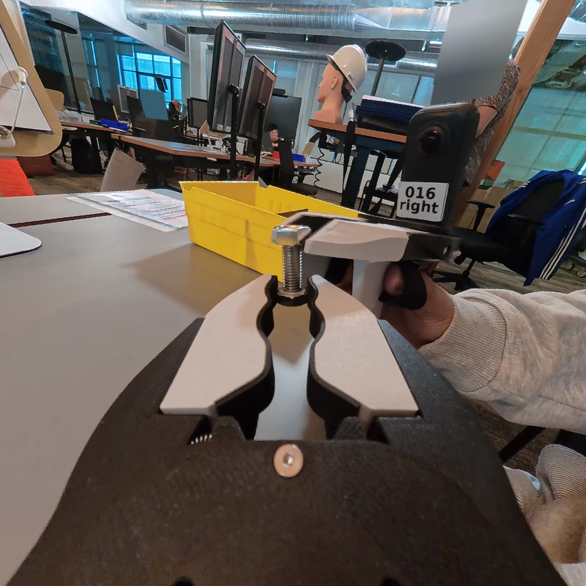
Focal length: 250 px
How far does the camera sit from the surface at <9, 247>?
Approximately 32.7 centimeters
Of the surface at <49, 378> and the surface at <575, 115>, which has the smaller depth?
The surface at <49, 378>
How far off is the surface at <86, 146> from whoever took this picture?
Approximately 368.8 centimeters
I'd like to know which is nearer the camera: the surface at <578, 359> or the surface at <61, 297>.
The surface at <578, 359>
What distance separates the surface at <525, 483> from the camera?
Approximately 23.5 centimeters
